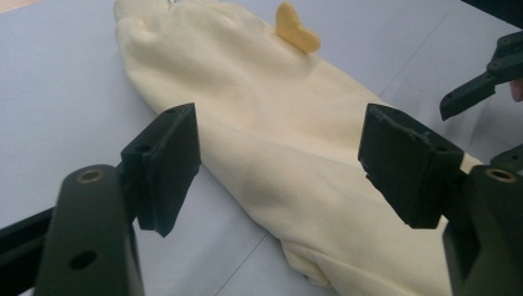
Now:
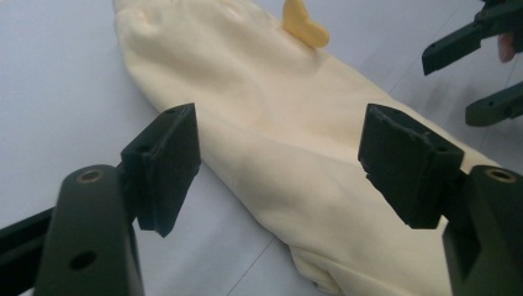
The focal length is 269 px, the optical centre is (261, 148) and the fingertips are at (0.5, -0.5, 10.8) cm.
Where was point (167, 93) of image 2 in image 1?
[165, 97]
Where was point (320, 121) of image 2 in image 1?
[312, 123]
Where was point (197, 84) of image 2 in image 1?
[194, 88]
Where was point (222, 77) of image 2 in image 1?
[218, 81]
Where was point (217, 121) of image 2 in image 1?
[213, 123]
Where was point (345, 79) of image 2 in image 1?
[337, 82]
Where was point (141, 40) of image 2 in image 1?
[140, 46]
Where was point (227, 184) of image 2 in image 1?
[222, 183]
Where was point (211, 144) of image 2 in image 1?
[207, 145]
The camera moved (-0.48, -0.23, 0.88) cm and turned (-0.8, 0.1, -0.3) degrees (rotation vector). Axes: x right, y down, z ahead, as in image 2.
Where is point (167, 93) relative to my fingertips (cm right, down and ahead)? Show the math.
Match in image 1: (165, 97)
Lens distortion: small
Without the rotation = (165, 97) rotated by (0.8, -0.1, 0.3) degrees = (164, 93)
Parallax in x = 164 - 167 = -3 px, too small to triangulate
Depth ≈ 17.7 cm
Right of the camera = (x - centre x) * depth / focal length = (167 - 261) * 17.7 / 269 = -6.2 cm
Down from the camera = (y - centre y) * depth / focal length = (93 - 148) * 17.7 / 269 = -3.6 cm
From the fingertips = (right, down, depth) - fingertips = (-6.2, -3.6, 17.7) - (0.5, -0.5, 10.8) = (-6.7, -3.1, 6.9) cm
Would closing now pinch that exact spot? no
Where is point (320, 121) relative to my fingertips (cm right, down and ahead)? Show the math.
Match in image 1: (312, 123)
Lens distortion: small
Without the rotation = (312, 123) rotated by (0.8, -0.1, 0.3) degrees = (312, 119)
Parallax in x = 312 - 320 = -8 px, too small to triangulate
Depth ≈ 19.9 cm
Right of the camera = (x - centre x) * depth / focal length = (320 - 261) * 19.9 / 269 = 4.4 cm
Down from the camera = (y - centre y) * depth / focal length = (121 - 148) * 19.9 / 269 = -2.0 cm
From the fingertips = (right, down, depth) - fingertips = (4.4, -2.0, 19.9) - (0.5, -0.5, 10.8) = (3.9, -1.5, 9.1) cm
Would closing now pinch that exact spot? no
